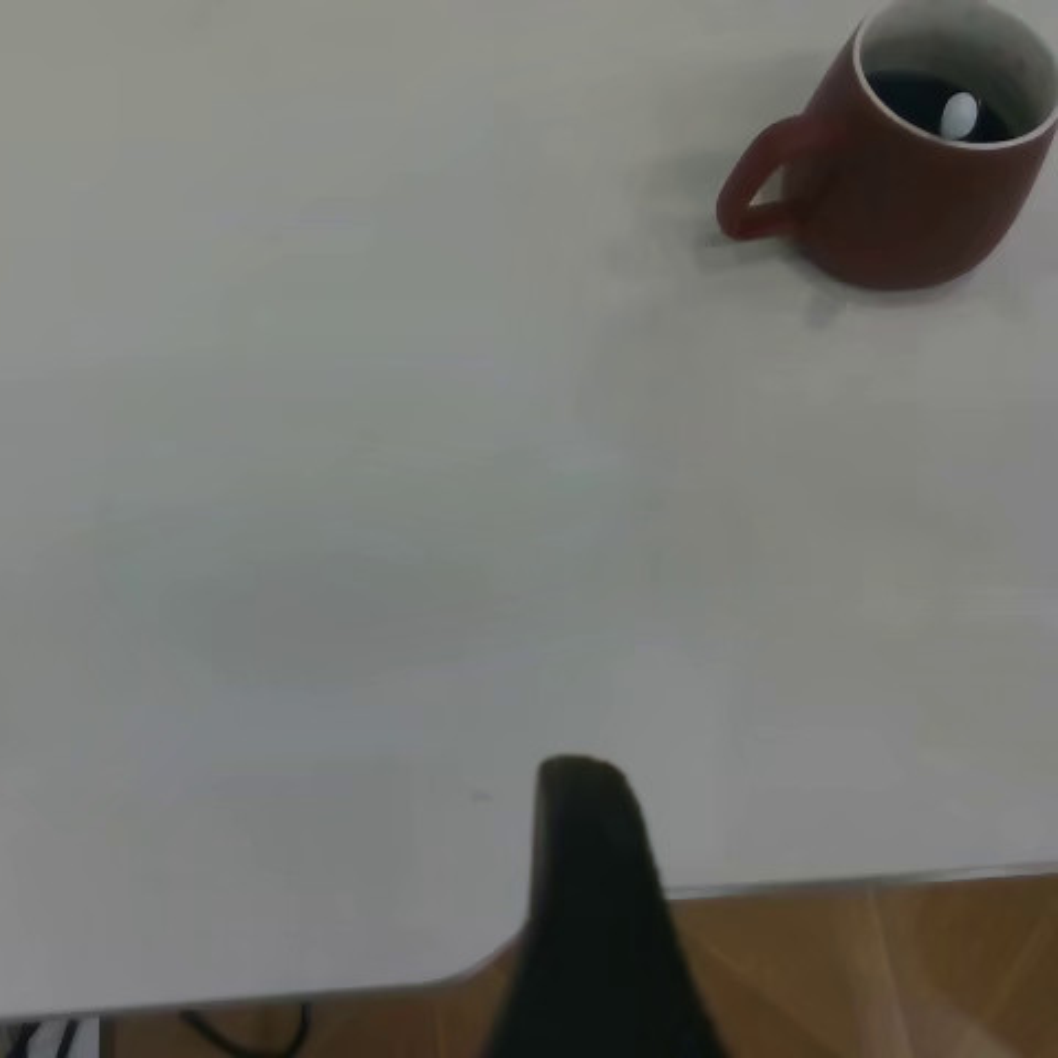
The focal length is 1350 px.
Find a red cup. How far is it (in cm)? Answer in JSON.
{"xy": [909, 190], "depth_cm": 52.8}
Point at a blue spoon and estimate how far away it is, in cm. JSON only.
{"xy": [957, 113], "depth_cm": 56.3}
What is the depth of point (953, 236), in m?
0.544
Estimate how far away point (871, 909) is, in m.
1.253
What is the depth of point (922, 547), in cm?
52.1
